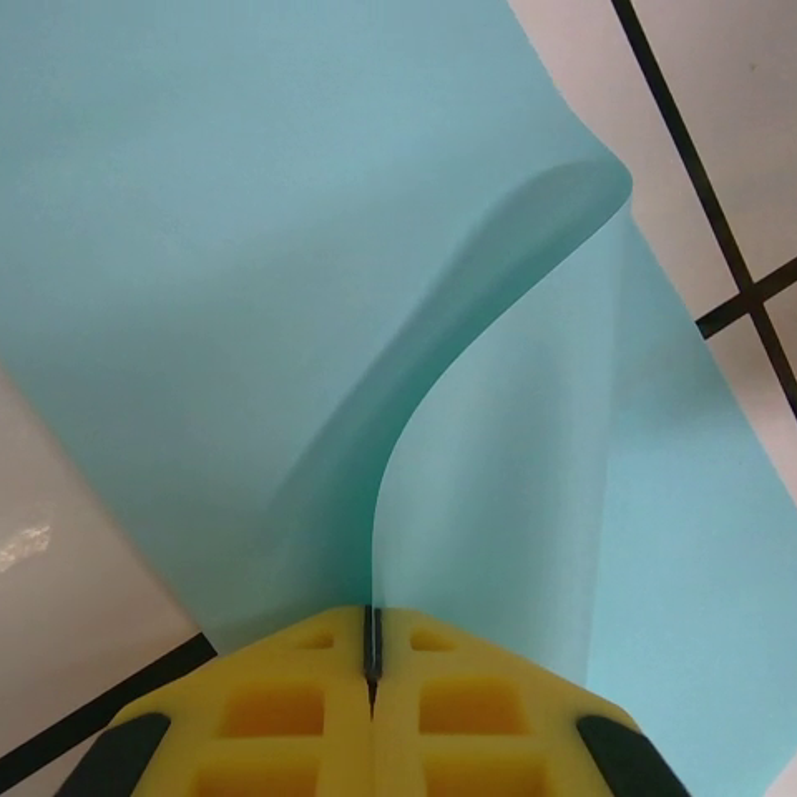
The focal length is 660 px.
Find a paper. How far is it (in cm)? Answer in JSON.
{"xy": [224, 224], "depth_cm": 9.2}
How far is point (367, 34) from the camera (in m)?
0.10
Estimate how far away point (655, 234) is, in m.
0.11
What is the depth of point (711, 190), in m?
0.12
